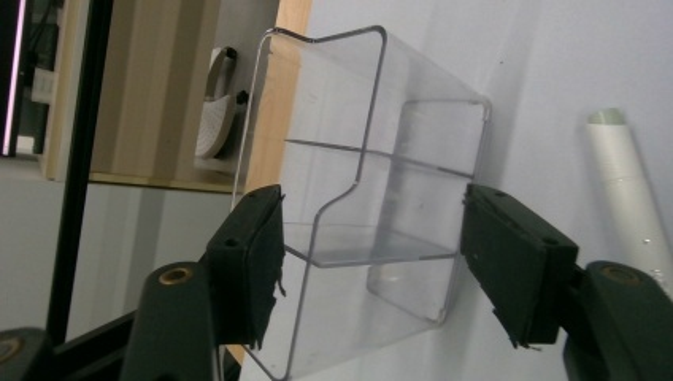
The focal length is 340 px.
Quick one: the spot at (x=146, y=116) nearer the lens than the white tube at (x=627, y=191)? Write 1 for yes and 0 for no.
0

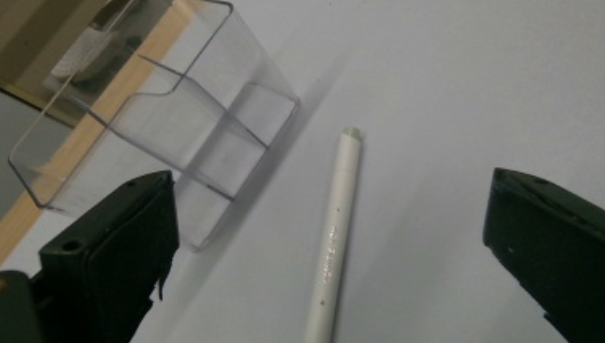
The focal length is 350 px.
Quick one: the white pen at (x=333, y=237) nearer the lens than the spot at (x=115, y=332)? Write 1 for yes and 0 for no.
0

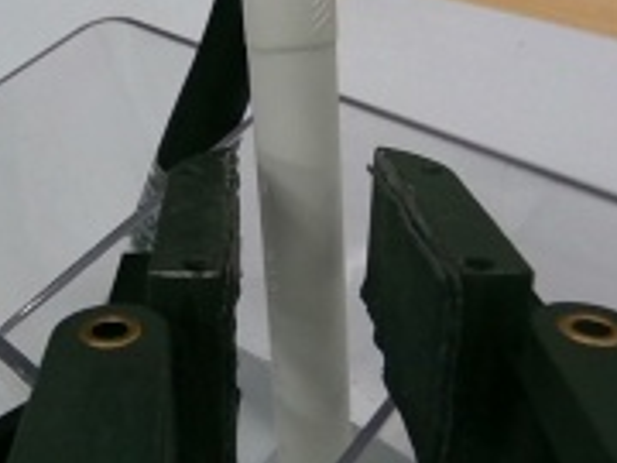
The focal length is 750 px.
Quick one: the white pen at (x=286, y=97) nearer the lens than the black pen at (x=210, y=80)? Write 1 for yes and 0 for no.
1

